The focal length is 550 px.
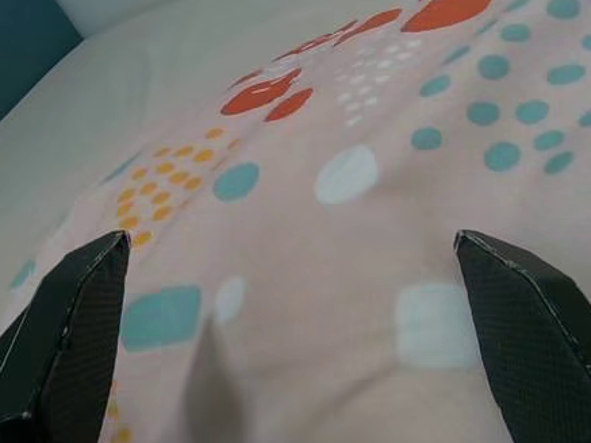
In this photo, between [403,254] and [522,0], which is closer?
[403,254]

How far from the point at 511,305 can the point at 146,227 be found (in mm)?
121

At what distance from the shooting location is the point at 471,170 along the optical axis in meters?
0.129

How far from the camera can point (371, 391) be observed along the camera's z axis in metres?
0.112

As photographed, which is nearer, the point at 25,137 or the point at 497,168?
the point at 497,168

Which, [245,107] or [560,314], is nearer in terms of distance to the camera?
[560,314]

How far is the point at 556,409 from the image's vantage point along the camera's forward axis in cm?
8.4

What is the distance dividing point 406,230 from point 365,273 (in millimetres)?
14

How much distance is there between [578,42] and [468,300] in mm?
78

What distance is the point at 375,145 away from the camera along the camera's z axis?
5.39 inches

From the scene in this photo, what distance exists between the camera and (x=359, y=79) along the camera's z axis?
6.77 inches

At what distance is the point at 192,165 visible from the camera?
0.202m

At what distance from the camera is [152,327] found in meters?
0.138

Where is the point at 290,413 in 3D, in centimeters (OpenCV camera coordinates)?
(-0.1, 4.0, 11.8)

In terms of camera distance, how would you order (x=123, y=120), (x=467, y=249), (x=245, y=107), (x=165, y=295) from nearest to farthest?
(x=467, y=249) < (x=165, y=295) < (x=245, y=107) < (x=123, y=120)

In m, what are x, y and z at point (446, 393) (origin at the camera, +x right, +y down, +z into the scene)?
(0.028, 0.031, 0.106)

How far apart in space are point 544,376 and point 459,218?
1.88 inches

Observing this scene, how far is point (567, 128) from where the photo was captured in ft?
0.436

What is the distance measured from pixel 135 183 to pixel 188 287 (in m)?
0.083

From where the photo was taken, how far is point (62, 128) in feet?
2.718

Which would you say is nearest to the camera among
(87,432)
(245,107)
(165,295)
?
(87,432)

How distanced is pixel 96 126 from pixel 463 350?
801 mm

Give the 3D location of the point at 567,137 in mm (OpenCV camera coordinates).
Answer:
(63, -20, 132)
